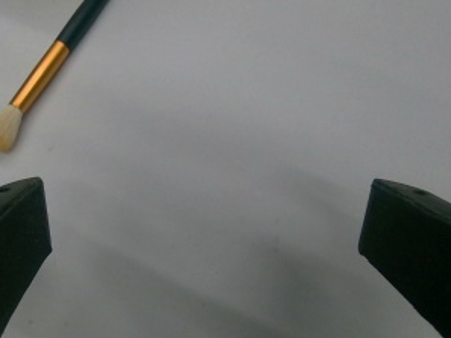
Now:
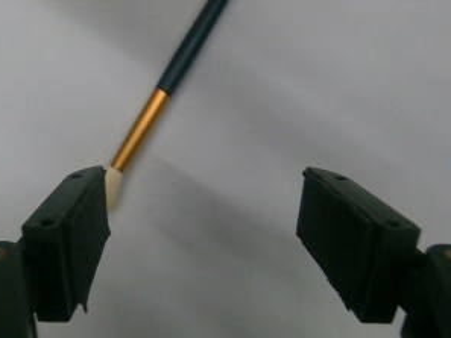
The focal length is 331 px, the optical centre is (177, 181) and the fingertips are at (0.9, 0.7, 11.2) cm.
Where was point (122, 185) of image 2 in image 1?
[21, 123]
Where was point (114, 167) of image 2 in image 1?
[13, 104]
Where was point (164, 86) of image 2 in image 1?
[63, 37]
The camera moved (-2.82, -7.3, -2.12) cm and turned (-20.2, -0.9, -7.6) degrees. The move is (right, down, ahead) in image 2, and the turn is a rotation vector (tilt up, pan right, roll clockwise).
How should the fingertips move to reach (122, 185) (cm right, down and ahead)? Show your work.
In image 1: (21, 123)
Lens distortion: small
Without the rotation = (21, 123) rotated by (20.2, 0.9, 7.6) degrees = (23, -34)
Disparity in y = -34 - 185 = -219 px
Pixels from centre = -34 - 181 = -215 px
Depth = (focal length · move down - pixels from centre · move ahead) / disparity = (331 · (-7.3) - (-215) · (-2.12)) / (-219) = (-2416.3 - 455.8) / (-219) = -2872.1 / (-219) = 13.1 cm
Right of the camera = (x - centre x) · depth / focal length = (122 - 177) · 13.1 / 331 = -2.2 cm
Down from the camera = (y - centre y) · depth / focal length = (185 - 181) · 13.1 / 331 = 0.2 cm
From the fingertips = (right, down, depth) - fingertips = (-2.2, 0.2, 13.1) - (0.9, 0.7, 11.2) = (-3.1, -0.5, 1.9) cm
Between the fingers? no
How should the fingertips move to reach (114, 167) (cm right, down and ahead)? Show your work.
In image 1: (13, 104)
Lens distortion: small
Without the rotation = (13, 104) rotated by (20.2, 0.9, 7.6) degrees = (13, -61)
Disparity in y = -61 - 167 = -228 px
Pixels from centre = -61 - 181 = -242 px
Depth = (focal length · move down - pixels from centre · move ahead) / disparity = (331 · (-7.3) - (-242) · (-2.12)) / (-228) = (-2416.3 - 513.04) / (-228) = -2929.34 / (-228) = 12.8 cm
Right of the camera = (x - centre x) · depth / focal length = (114 - 177) · 12.8 / 331 = -2.4 cm
Down from the camera = (y - centre y) · depth / focal length = (167 - 181) · 12.8 / 331 = -0.5 cm
From the fingertips = (right, down, depth) - fingertips = (-2.4, -0.5, 12.8) - (0.9, 0.7, 11.2) = (-3.3, -1.2, 1.6) cm
Between the fingers? no
